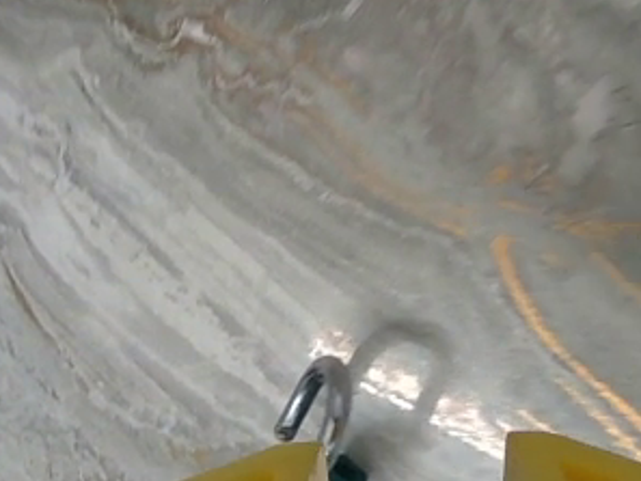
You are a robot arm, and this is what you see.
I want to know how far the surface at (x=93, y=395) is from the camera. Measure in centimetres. 20.7 centimetres
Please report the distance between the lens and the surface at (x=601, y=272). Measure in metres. 0.132 metres
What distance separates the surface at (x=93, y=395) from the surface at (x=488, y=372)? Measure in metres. 0.103 metres
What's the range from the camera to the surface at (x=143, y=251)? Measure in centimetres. 19.2 centimetres
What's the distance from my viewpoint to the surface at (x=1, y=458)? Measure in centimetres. 23.2 centimetres
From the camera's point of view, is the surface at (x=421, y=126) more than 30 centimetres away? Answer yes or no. No
